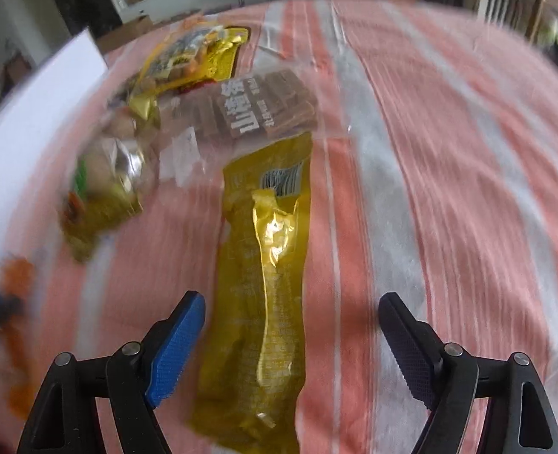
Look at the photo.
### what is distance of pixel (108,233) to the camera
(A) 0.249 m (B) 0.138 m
B

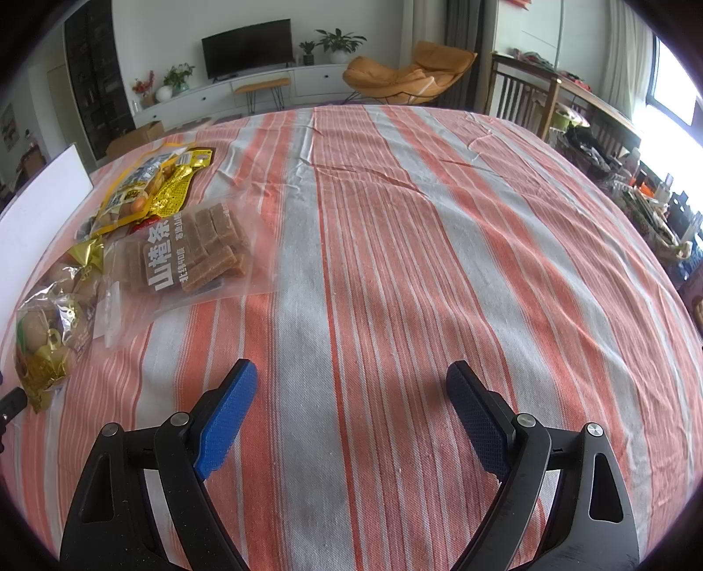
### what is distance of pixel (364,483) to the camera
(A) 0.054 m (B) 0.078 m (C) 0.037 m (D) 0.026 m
B

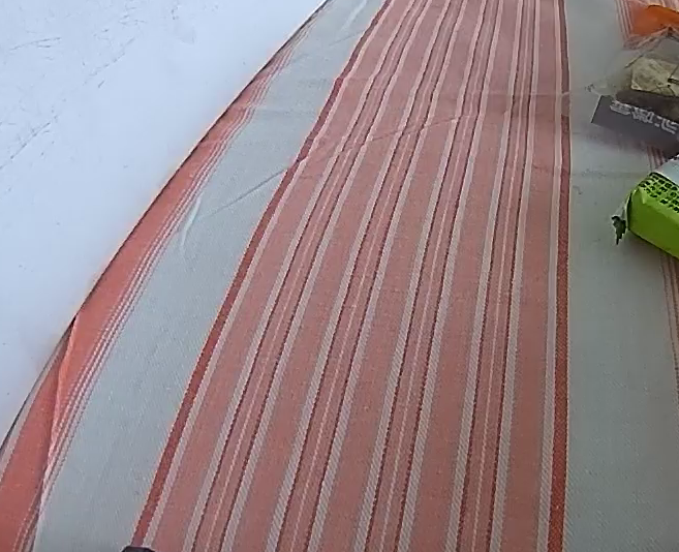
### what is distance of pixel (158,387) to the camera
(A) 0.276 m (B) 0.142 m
B

